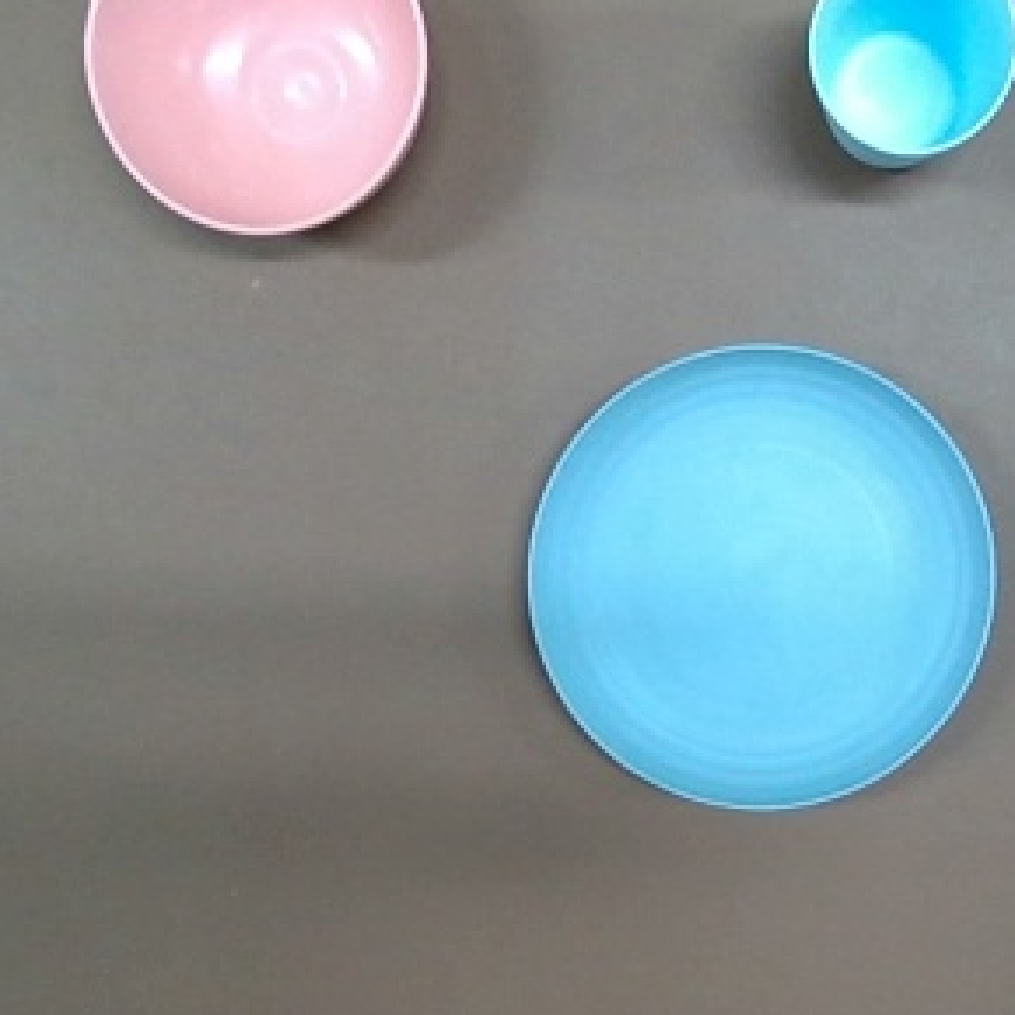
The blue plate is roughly 202 millimetres across.
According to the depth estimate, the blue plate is 599 millimetres from the camera.
